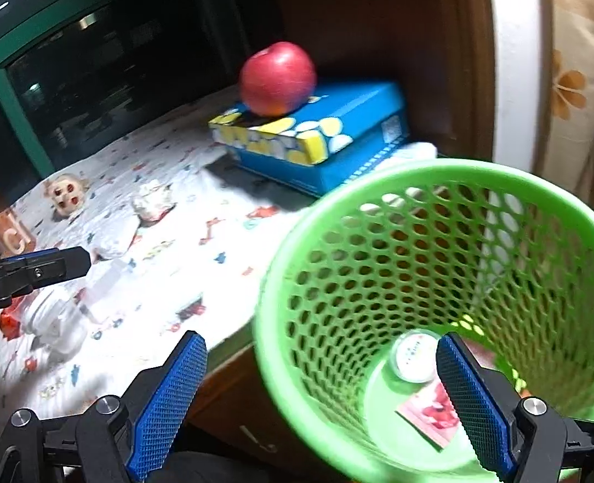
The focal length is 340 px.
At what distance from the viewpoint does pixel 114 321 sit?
33.6cm

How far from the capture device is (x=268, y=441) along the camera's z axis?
417 millimetres

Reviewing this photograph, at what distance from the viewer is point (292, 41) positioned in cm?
48.0

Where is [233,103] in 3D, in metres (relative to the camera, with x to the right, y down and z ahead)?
(-0.163, -0.343, 0.785)

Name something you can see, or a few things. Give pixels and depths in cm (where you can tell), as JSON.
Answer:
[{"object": "green mesh basket", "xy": [587, 243]}, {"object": "red wrapper", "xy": [434, 413], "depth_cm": 32.4}, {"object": "floral pillow", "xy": [576, 56], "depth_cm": 34.2}, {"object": "clear round cup", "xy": [415, 358]}]

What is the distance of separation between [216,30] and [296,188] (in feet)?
2.366

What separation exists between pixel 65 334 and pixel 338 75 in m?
0.480

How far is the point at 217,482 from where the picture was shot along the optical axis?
33.2 cm

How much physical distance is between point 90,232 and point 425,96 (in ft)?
1.862

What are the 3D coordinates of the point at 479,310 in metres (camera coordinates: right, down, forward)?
(0.214, 0.082, 0.351)

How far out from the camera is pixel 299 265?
255mm

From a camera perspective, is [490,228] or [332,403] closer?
[332,403]

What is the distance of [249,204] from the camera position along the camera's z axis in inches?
16.43

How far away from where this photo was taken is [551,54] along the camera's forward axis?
15.68 inches

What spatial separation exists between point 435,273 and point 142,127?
82.8cm

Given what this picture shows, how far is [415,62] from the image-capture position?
325 millimetres

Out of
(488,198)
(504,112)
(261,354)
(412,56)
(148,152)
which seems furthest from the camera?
(148,152)

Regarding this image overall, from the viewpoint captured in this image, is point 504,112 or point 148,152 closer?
point 504,112
